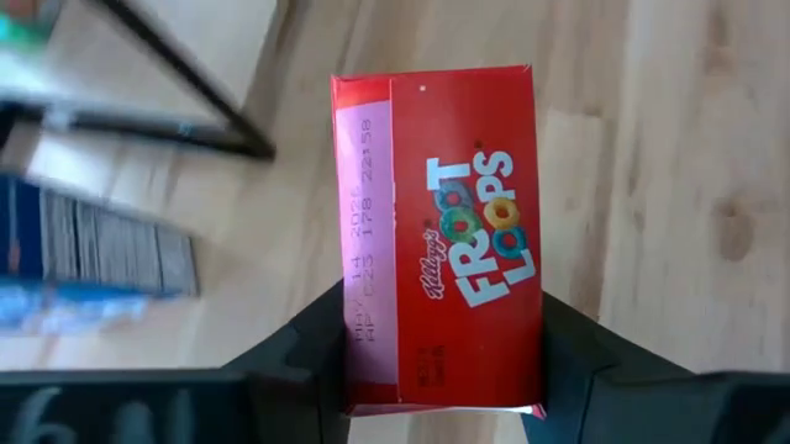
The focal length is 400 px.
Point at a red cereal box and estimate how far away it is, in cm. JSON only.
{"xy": [437, 152], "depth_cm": 7.5}
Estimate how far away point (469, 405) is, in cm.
7.2
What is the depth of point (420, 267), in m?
0.073
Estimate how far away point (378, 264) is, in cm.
7.4
